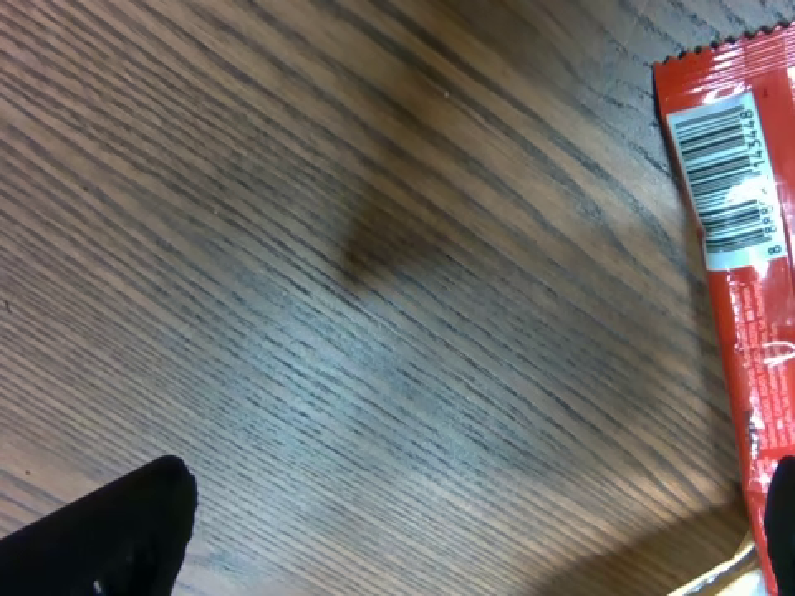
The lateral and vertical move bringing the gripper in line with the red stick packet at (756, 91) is 0.055 meters right and 0.063 meters up.
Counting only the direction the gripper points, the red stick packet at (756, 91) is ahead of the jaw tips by 0.039 meters.
